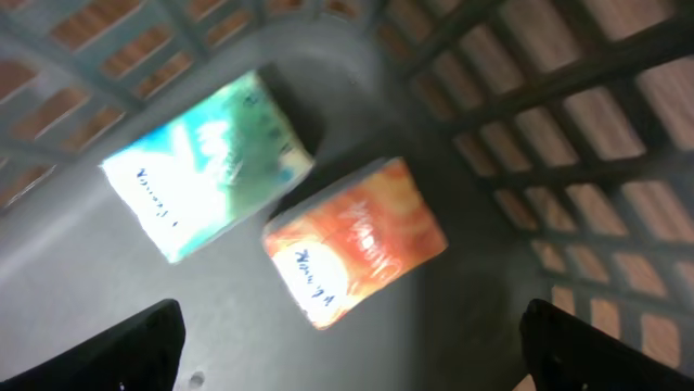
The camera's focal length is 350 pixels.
If the orange foil packet at (360,234) rolls and bumps the pale blue-green packet at (198,174), does the pale blue-green packet at (198,174) get pushed right or left as the camera sees it? Answer: Left
If you numbered the orange foil packet at (360,234) and the pale blue-green packet at (198,174) from left to right, which would get number 1: the pale blue-green packet at (198,174) or the orange foil packet at (360,234)? Answer: The pale blue-green packet
